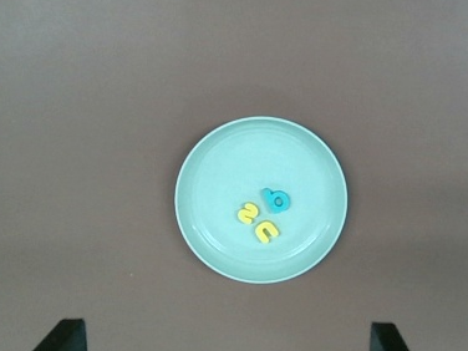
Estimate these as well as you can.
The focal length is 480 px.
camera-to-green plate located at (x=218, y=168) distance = 22.3 in
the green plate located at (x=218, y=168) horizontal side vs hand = left
